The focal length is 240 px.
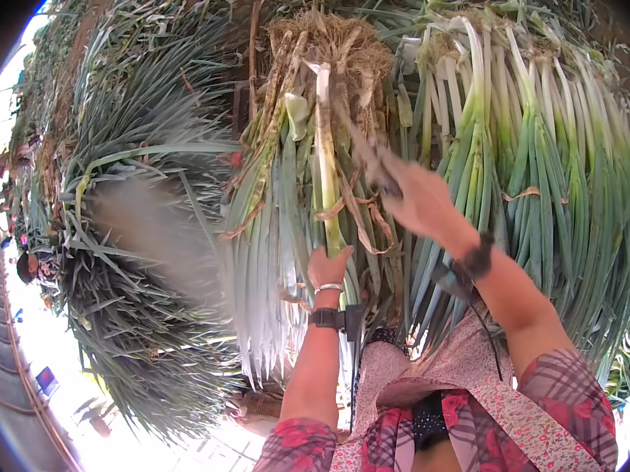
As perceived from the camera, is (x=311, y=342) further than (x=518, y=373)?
Yes

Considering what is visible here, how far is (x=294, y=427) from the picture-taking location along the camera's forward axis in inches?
9.07

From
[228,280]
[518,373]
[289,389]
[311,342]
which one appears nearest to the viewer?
[518,373]

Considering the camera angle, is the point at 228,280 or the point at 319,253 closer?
the point at 319,253

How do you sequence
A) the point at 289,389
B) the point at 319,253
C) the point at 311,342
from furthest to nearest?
the point at 319,253 → the point at 311,342 → the point at 289,389

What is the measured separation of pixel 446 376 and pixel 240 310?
502mm

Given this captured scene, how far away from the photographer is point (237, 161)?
655 millimetres

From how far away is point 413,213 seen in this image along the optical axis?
29.6 cm

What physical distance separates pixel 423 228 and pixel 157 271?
35.11 inches

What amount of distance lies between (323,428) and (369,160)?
1.242 feet

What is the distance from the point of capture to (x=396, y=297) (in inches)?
23.66

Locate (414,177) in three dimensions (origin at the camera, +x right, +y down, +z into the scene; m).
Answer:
(0.130, -0.078, 0.296)

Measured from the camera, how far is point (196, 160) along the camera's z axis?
75.3cm

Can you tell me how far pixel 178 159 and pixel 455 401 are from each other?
3.070ft

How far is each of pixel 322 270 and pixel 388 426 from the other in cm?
30.0

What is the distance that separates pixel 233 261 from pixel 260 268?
67 mm

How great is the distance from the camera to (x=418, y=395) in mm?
303

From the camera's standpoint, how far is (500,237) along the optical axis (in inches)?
16.21

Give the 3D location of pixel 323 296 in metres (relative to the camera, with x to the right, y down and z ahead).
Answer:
(0.015, 0.109, 0.430)

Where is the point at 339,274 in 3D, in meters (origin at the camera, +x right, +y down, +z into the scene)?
(0.045, 0.072, 0.452)

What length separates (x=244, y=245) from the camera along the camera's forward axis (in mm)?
517

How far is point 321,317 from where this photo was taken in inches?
15.70

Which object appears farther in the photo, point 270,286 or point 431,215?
point 270,286
